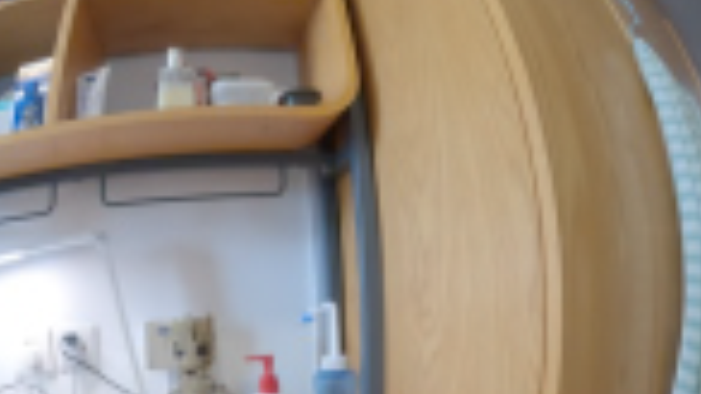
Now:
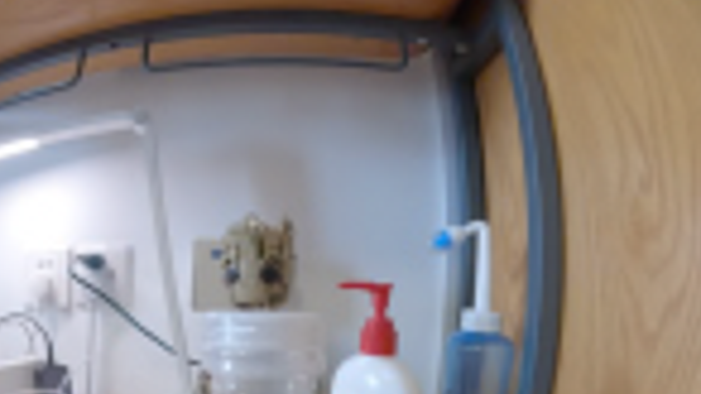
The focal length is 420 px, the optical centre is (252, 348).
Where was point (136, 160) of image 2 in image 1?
[97, 264]
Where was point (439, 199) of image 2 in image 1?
[309, 272]
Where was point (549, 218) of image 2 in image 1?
[372, 301]
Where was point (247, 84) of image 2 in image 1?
[170, 197]
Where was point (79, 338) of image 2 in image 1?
out of view
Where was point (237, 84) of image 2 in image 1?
[163, 197]
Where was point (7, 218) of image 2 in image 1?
out of view
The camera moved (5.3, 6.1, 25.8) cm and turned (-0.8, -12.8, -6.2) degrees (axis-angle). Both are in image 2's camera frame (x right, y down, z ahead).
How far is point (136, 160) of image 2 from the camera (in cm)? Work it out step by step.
In image 1: (97, 264)
Lens distortion: too large to triangulate
Depth by eye ≈ 52.3 cm
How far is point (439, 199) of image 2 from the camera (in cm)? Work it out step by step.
In image 1: (309, 272)
Lens distortion: too large to triangulate
Depth by eye ≈ 49.2 cm
